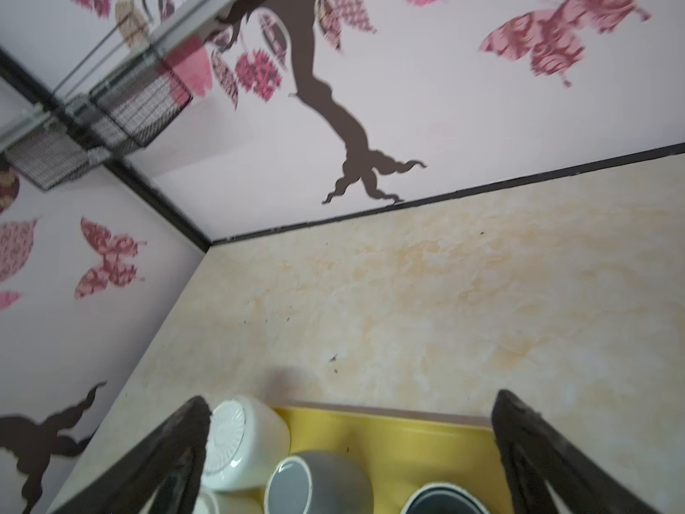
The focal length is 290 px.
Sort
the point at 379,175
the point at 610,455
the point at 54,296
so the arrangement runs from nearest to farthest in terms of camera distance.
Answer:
the point at 610,455 < the point at 379,175 < the point at 54,296

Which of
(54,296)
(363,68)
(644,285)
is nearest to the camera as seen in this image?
(644,285)

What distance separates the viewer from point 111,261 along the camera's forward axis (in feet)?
2.374

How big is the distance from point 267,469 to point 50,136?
0.742 m

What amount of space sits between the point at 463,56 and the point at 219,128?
485 mm

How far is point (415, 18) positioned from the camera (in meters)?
0.396

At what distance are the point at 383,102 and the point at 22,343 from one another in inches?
32.21

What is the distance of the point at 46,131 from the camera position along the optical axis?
0.602 meters

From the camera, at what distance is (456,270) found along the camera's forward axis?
436mm

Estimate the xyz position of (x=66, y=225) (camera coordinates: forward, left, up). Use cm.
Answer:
(66.1, 61.9, 6.5)

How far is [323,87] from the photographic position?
1.632ft

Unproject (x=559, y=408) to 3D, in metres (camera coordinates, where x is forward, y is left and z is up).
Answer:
(0.289, -0.220, -0.143)

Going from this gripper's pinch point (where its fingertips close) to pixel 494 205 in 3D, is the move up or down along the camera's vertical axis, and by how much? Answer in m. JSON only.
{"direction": "up", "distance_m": 0.128}

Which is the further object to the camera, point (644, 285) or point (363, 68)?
point (363, 68)

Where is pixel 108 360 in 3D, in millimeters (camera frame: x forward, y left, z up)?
(698, 548, -225)

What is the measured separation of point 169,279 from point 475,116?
843 mm

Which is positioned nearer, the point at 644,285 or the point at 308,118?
the point at 644,285

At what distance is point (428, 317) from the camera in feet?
1.359

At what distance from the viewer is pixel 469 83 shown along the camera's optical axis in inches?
17.13

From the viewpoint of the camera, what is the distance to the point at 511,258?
405mm

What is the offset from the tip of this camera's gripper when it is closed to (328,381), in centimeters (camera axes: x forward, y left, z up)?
(33.8, 2.5, -12.4)

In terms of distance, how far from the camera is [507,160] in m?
0.494

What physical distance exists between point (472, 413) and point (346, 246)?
1.154 feet

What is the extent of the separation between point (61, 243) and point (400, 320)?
0.748 meters

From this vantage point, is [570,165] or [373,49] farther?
[570,165]

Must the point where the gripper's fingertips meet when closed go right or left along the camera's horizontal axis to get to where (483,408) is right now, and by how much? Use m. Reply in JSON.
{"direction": "right", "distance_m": 0.154}

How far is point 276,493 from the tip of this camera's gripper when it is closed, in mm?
245
